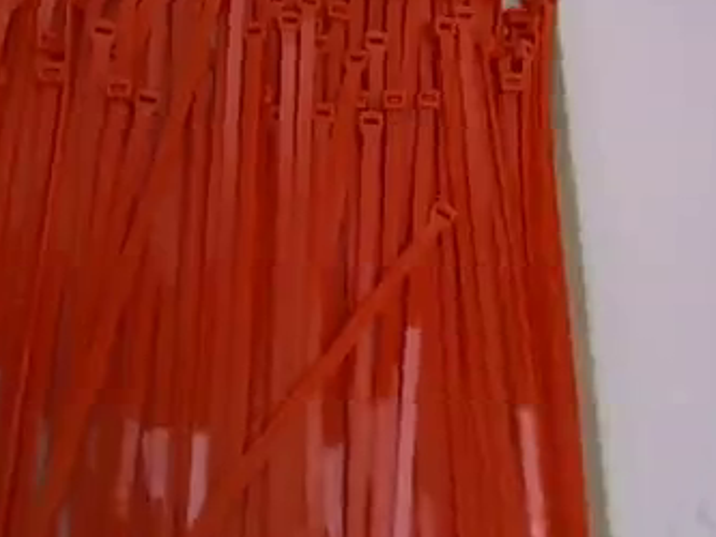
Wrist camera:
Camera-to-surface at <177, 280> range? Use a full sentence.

Seen from the camera, the surface at <177, 280> lies at a depth of 29.3 cm.

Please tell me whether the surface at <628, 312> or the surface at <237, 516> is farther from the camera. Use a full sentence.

Of the surface at <628, 312> and the surface at <237, 516>, the one sitting further away is the surface at <628, 312>.

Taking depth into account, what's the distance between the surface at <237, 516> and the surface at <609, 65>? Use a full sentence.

Taking depth into account, the surface at <237, 516> and the surface at <609, 65> are 25.3 cm apart.

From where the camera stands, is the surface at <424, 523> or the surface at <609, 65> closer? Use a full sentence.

Of the surface at <424, 523> and the surface at <609, 65>, the one in front from the camera's view is the surface at <424, 523>.

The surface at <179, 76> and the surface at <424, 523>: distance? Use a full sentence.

Measured in 3D, the distance from the surface at <179, 76> to the surface at <424, 523> is 18.4 cm.

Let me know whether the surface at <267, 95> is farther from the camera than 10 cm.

Yes

